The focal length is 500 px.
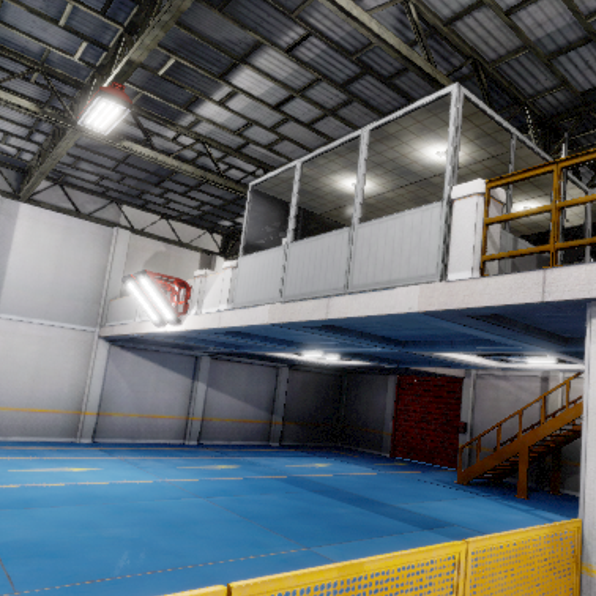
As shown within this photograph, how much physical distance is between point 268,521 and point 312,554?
2.07 meters

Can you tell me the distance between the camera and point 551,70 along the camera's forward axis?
30.7 ft

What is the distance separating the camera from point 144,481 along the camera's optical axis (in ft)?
42.0

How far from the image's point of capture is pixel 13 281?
1874cm

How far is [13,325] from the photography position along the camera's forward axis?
732 inches

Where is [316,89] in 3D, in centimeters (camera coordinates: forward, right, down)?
(1155, 50, -460)

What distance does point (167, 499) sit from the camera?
437 inches

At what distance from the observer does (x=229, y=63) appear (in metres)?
11.3

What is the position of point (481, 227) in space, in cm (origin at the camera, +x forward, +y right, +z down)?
(645, 246, -92)

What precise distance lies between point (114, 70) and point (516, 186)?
8.45m

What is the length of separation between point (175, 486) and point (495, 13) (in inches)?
471

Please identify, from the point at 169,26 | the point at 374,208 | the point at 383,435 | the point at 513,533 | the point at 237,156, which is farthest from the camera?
the point at 383,435

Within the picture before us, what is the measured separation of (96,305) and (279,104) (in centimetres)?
1149

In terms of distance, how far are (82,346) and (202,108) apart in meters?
10.6

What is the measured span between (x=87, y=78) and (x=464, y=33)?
28.3 ft

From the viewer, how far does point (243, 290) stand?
11373mm

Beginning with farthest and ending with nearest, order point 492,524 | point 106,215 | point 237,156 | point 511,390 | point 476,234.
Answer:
point 106,215, point 511,390, point 237,156, point 492,524, point 476,234

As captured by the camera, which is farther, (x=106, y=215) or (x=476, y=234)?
(x=106, y=215)

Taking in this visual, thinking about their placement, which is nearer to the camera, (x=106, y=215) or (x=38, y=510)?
(x=38, y=510)

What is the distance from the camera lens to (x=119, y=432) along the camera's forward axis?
20.1 m

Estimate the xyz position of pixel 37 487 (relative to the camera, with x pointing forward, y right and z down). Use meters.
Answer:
(11.35, -5.36, 4.04)

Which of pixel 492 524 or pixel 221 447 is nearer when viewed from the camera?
pixel 492 524

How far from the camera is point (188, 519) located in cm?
952
